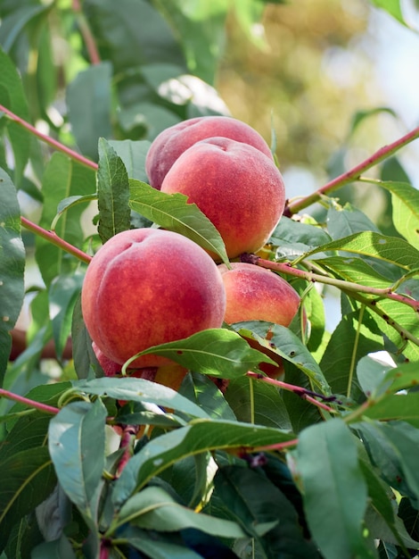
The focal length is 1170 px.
How far away from the viewer does the reddish twig at column 298, row 391 sit?
=> Roughly 61.6 cm from the viewpoint.
In the real world, how wide is the reddish twig at column 298, row 391?
=> My estimate is 0.4 cm.
Planning a pinch grasp on the peach at column 149, row 293: how wide is it?
=> 7.4 cm or so.
I want to know how far the peach at column 149, row 293 is from the camera.
=> About 60.4 cm.
